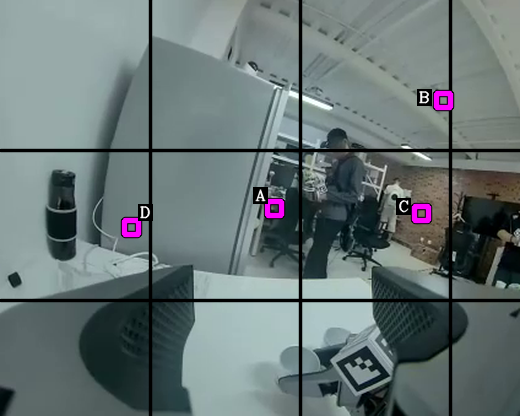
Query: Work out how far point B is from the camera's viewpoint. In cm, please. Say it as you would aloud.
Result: one hundred sixty-four centimetres
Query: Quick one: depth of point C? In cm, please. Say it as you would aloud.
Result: three hundred seventy-one centimetres
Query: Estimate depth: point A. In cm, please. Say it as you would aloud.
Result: two hundred thirty-eight centimetres
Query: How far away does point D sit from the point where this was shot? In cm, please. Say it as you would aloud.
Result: sixty-two centimetres
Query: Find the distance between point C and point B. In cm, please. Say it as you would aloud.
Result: three hundred six centimetres
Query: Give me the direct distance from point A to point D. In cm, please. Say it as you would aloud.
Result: one hundred eighty-seven centimetres
